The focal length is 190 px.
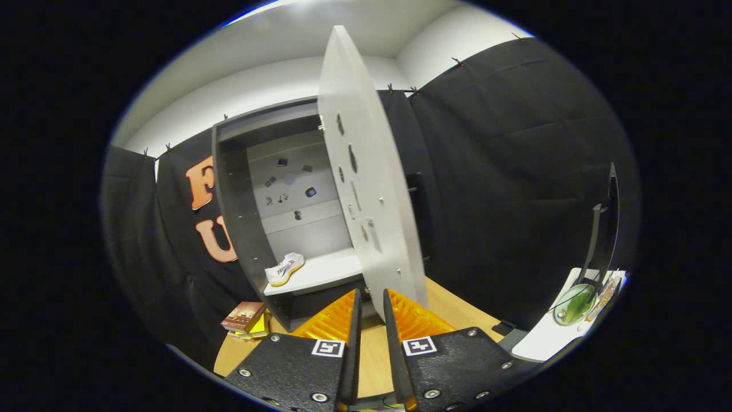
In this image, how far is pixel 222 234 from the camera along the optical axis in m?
0.76

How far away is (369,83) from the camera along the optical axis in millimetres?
138

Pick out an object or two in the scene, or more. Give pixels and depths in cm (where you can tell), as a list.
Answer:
- single white shoe [283, 268]: 52.8 cm
- white side table [542, 337]
- wooden table [446, 312]: 51.2 cm
- cabinet door [366, 189]
- shoe cabinet [240, 217]: 51.0 cm
- dark stand [603, 229]

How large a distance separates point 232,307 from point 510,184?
1.67 metres

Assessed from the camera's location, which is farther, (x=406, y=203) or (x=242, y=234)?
(x=242, y=234)

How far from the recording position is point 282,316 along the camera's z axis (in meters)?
0.51

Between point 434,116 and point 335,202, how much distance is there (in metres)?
0.78

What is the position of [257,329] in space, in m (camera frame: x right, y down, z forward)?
(-0.473, 0.553, 0.522)

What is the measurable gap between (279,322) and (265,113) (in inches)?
31.35

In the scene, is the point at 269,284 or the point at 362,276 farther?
the point at 362,276

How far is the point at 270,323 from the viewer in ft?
2.17

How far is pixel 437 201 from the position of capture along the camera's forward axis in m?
1.01

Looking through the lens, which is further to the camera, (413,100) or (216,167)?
(413,100)

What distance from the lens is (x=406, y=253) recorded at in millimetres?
166

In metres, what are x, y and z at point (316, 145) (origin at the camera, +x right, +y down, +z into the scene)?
(-0.236, -0.339, 0.737)

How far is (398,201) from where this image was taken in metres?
0.15

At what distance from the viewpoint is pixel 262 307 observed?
0.67 meters

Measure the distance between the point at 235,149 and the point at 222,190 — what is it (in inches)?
9.84
